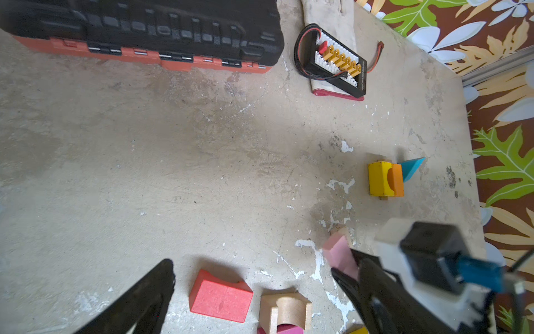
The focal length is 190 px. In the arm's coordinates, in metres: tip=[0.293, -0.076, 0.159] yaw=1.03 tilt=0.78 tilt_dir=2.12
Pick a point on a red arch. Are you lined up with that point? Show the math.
Red arch: pixel (220, 298)
Going straight down, the gripper lands at: (211, 234)
Gap right in the picture ≈ 0.007 m
Gap up in the picture ≈ -0.056 m
Picture right, in the arm's axes = (cos(yaw), sin(yaw)) = (cos(1.03), sin(1.03)) = (0.515, 0.857)
Picture up, in the arm's axes = (-sin(yaw), cos(yaw)) = (-0.857, 0.515)
Move = gap right · picture right + gap up · picture up = 0.007 · (0.515, 0.857) + (-0.056) · (-0.857, 0.515) = (0.052, -0.023) m
New position = tip + move = (0.293, -0.076) + (0.052, -0.023) = (0.345, -0.099) m
Distance to move = √(0.052² + (-0.023)²) = 0.057 m
Lined up (within 0.02 m)? 0.057 ≥ 0.02, so no
